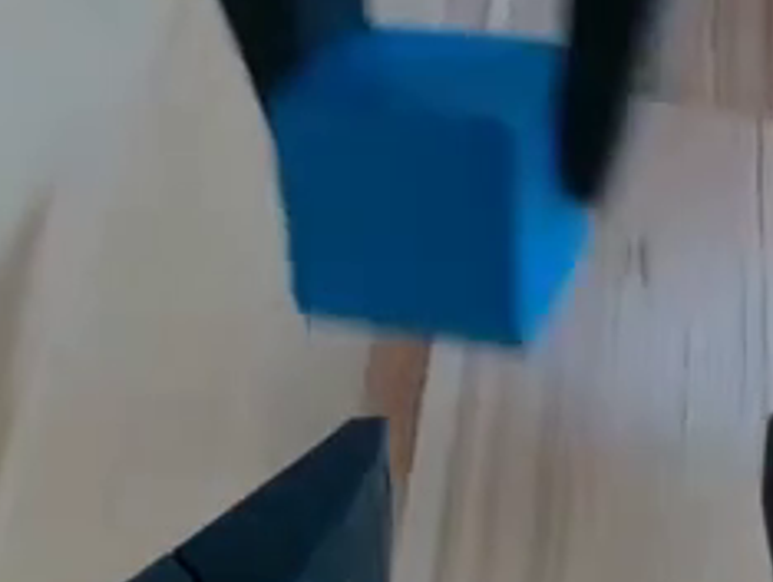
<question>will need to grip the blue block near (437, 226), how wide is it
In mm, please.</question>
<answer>Somewhere near 33 mm.</answer>
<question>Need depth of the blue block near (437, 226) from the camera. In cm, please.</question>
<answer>The blue block near (437, 226) sits about 12.1 cm away.</answer>
